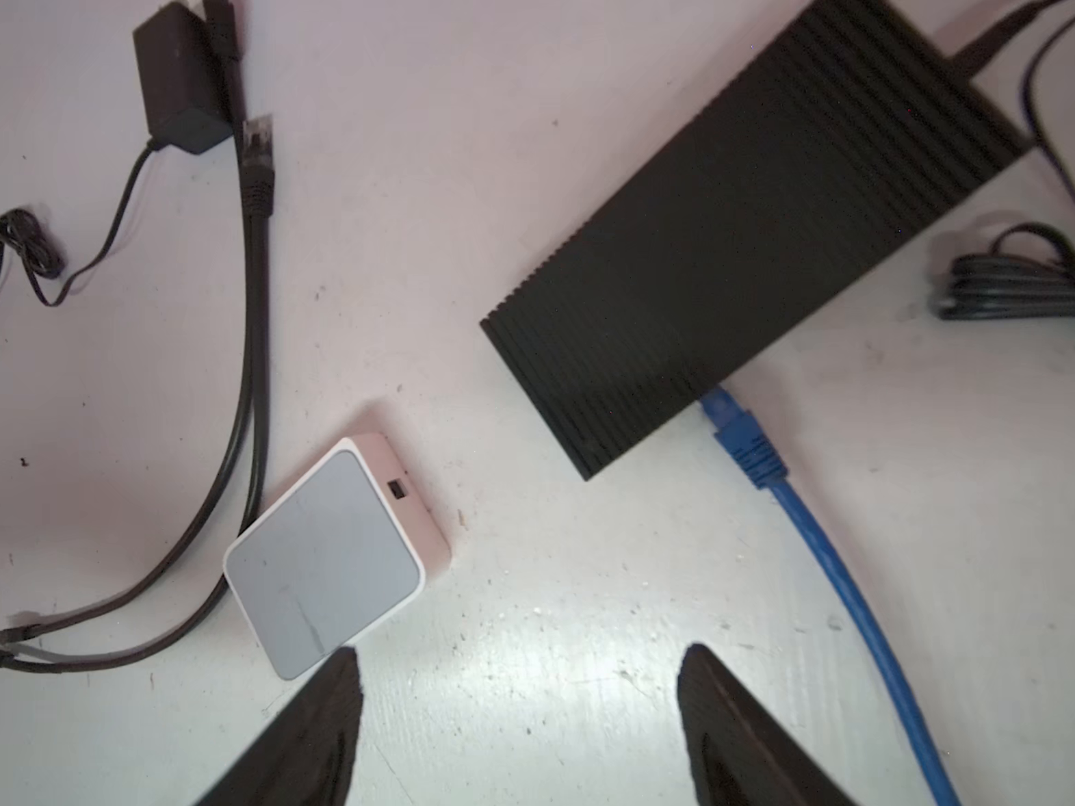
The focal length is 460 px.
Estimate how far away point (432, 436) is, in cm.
20.8
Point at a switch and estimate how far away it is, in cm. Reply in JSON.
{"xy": [756, 235], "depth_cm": 13.3}
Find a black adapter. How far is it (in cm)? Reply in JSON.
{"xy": [173, 77], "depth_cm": 22.0}
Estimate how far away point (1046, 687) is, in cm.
13.5
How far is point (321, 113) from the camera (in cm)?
22.1
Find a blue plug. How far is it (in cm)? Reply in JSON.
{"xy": [737, 433], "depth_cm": 14.6}
